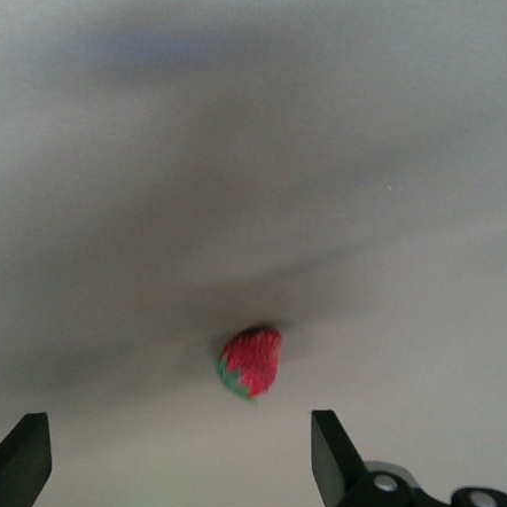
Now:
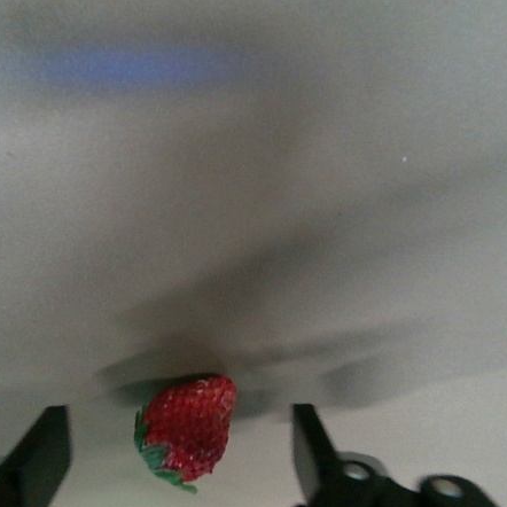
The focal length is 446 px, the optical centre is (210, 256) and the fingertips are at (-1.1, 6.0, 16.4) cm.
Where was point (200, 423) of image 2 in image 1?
[260, 358]
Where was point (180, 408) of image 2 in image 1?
[246, 349]
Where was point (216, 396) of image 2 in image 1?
[269, 341]
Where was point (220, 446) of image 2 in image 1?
[273, 373]
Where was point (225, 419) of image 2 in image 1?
[276, 355]
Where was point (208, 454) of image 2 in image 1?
[265, 378]
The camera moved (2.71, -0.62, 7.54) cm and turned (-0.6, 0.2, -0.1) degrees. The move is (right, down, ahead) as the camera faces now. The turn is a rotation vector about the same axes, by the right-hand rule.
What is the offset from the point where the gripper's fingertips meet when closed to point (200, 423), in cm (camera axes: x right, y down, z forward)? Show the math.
In image 1: (260, 358)
Lens distortion: small
Without the rotation = (260, 358) rotated by (0.6, -0.2, 0.1) degrees = (258, 353)
Parallax in y = 353 - 423 = -70 px
Pixels from centre = 353 - 256 = 97 px
Depth = (focal length * move down - pixels from centre * move ahead) / parallax = (446 * (-0.62) - 97 * 7.54) / (-70) = (-276.52 - 731.38) / (-70) = -1007.9 / (-70) = 14.4 cm
Right of the camera = (x - centre x) * depth / focal length = (200 - 210) * 14.4 / 446 = -0.3 cm
Down from the camera = (y - centre y) * depth / focal length = (423 - 256) * 14.4 / 446 = 5.4 cm
Offset = (right, down, depth) - fingertips = (-0.3, 5.4, 14.4) - (-1.1, 6.0, 16.4) = (0.8, -0.6, -2.0) cm
If I closed now, would that point be between the fingertips? yes
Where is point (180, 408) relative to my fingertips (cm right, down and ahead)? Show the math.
In image 1: (246, 349)
Lens distortion: small
Without the rotation = (246, 349) rotated by (0.6, -0.2, 0.1) degrees = (244, 344)
Parallax in x = 244 - 180 = 64 px
Pixels from centre = 244 - 210 = 34 px
Depth = (focal length * move right - pixels from centre * move ahead) / parallax = (446 * 2.71 - 34 * 7.54) / 64 = (1208.66 - 256.36) / 64 = 952.3 / 64 = 14.9 cm
Right of the camera = (x - centre x) * depth / focal length = (180 - 210) * 14.9 / 446 = -1.0 cm
Down from the camera = (y - centre y) * depth / focal length = (408 - 256) * 14.9 / 446 = 5.1 cm
Offset = (right, down, depth) - fingertips = (-1.0, 5.1, 14.9) - (-1.1, 6.0, 16.4) = (0.1, -0.9, -1.5) cm
If I closed now, would that point be between the fingertips? maybe
